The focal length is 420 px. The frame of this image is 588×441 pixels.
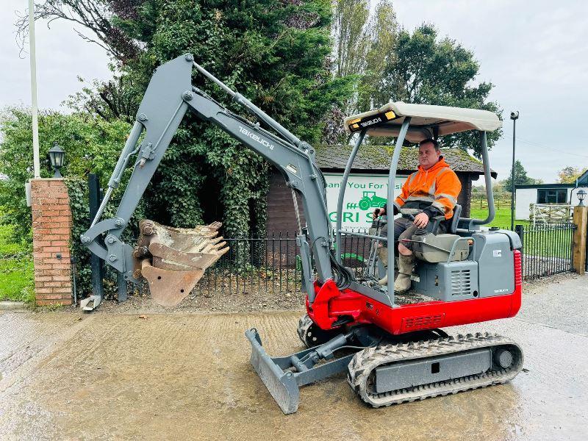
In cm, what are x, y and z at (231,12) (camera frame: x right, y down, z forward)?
(-136, -450, 904)

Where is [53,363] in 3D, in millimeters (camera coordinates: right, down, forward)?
(-2732, 1623, 4754)

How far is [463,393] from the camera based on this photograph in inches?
161

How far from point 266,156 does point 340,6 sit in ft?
73.3

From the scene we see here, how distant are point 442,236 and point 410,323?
0.90 metres

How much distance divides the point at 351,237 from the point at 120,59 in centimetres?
1264

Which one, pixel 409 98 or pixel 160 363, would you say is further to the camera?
pixel 409 98

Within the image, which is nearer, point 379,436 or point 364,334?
point 379,436

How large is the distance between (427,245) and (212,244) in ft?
6.75

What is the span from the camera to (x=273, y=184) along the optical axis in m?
9.94

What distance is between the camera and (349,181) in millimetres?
9883

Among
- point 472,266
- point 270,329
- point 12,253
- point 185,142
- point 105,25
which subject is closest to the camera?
point 472,266

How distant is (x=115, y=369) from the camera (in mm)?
4590

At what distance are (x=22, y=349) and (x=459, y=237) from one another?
530cm

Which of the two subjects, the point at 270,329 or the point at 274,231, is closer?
the point at 270,329

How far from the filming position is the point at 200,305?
721 cm

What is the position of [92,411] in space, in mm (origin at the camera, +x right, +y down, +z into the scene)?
(-1786, 1688, 3707)

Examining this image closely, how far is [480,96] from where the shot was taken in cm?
2522

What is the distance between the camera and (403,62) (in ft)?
83.9

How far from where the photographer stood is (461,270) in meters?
4.05

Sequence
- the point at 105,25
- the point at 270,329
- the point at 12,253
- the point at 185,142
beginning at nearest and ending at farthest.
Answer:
the point at 270,329, the point at 185,142, the point at 12,253, the point at 105,25

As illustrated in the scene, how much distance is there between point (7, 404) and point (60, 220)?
360cm

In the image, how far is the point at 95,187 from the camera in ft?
22.1
